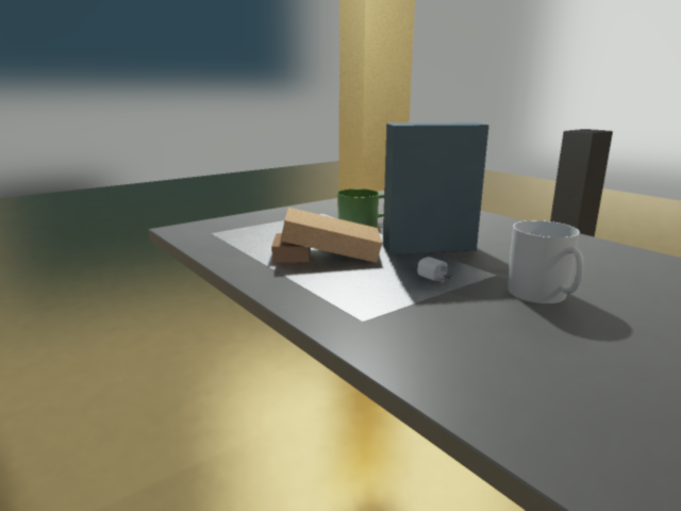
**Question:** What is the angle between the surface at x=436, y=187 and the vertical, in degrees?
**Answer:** 0

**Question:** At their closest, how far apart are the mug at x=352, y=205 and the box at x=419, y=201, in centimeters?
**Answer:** 11.8

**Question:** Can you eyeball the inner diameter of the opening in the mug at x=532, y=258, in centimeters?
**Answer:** 9.5

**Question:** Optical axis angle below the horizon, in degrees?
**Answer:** 19

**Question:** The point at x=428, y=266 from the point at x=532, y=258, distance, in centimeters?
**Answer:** 17.4

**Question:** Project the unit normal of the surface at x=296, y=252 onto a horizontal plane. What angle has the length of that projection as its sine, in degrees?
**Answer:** 90

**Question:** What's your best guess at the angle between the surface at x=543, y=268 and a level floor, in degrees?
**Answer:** 89

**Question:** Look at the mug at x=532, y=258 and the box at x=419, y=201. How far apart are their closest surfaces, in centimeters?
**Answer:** 17.1

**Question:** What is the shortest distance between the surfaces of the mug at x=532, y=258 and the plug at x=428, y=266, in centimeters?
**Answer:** 9.2

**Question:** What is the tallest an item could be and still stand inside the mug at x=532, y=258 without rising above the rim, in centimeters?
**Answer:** 10.8

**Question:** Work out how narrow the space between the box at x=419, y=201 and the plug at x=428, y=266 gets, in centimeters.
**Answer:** 10.6

